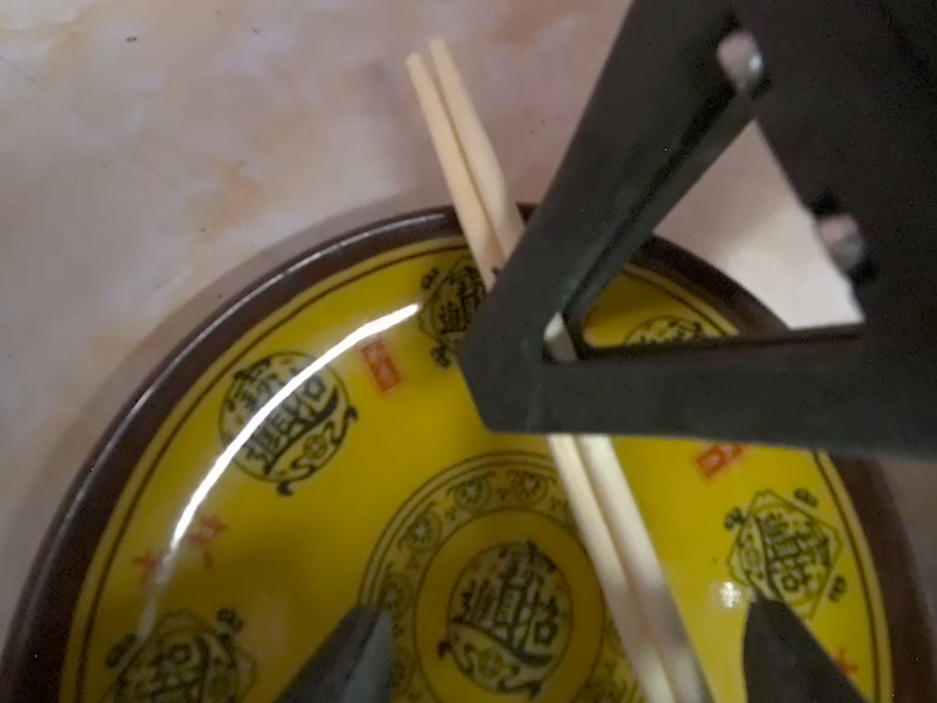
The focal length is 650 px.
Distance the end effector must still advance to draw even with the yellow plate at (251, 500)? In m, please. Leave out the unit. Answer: 0.025
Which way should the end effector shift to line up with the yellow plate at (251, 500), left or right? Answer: left
